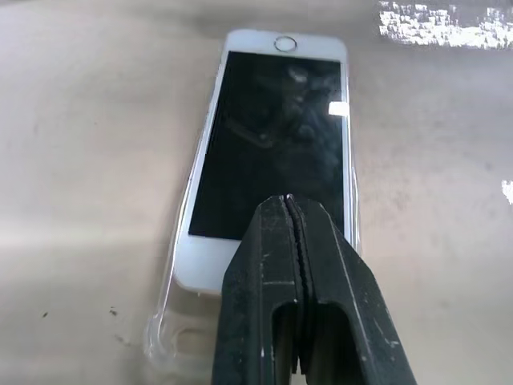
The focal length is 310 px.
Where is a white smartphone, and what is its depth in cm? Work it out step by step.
Pixel: (276, 135)
Edge pixels: (195, 158), (352, 172)
Apparent size = √((352 - 195)² + (172 - 158)²) = 158 px
Real size ≈ 5.9 cm
Distance from the camera = focal length × real size / apparent size = 310 × 5.9 / 158 = 11.6 cm
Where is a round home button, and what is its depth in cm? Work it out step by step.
Pixel: (285, 44)
Edge pixels: (274, 44), (296, 44)
Apparent size = 296 - 274 = 22 px
Real size ≈ 1.1 cm
Distance from the camera = focal length × real size / apparent size = 310 × 1.1 / 22 = 15.5 cm
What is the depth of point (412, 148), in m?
0.129
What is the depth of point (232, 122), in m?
0.126
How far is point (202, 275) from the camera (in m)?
0.093
